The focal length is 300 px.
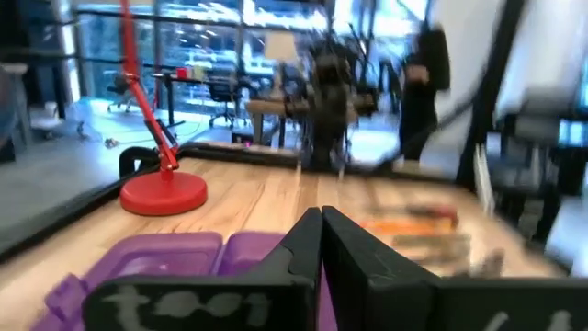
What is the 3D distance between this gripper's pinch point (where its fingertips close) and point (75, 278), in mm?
326

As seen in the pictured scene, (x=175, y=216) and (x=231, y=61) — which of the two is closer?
(x=175, y=216)

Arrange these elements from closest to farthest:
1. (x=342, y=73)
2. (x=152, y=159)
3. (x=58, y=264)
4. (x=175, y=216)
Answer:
(x=58, y=264)
(x=175, y=216)
(x=342, y=73)
(x=152, y=159)

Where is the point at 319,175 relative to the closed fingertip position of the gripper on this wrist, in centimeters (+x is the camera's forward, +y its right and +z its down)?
(64.1, 4.8, -0.2)

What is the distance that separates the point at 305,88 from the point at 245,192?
0.799ft

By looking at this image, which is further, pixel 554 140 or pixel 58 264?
pixel 554 140

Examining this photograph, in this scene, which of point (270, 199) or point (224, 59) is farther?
point (224, 59)

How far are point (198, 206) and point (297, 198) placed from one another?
193 millimetres

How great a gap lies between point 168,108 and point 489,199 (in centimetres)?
410.8

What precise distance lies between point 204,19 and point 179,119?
4.384ft

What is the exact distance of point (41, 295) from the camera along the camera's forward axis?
308 millimetres

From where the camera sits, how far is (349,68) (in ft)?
1.957

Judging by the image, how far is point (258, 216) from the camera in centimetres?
52.0

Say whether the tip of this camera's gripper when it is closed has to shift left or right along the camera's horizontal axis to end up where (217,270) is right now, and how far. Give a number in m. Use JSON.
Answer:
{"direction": "left", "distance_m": 0.100}

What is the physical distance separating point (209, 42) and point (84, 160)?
2032 millimetres

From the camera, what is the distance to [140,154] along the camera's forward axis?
0.668 metres

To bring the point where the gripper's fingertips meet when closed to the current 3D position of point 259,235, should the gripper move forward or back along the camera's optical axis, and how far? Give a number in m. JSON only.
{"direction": "forward", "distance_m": 0.289}

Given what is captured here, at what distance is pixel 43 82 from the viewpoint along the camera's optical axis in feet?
12.111

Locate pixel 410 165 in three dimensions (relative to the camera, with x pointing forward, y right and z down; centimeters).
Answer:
(83.3, 32.0, -1.0)

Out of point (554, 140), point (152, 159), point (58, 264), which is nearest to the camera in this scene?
point (58, 264)

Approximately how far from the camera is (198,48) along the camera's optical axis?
152.01 inches

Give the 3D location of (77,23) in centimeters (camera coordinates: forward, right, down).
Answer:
(389.6, -289.1, -191.9)

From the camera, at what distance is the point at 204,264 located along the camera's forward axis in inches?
14.41

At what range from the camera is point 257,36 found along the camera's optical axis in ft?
12.318

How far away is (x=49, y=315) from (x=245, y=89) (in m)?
3.715

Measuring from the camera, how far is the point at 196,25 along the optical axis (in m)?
3.794

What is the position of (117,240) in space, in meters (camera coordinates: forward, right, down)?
(0.412, -0.250, 0.100)
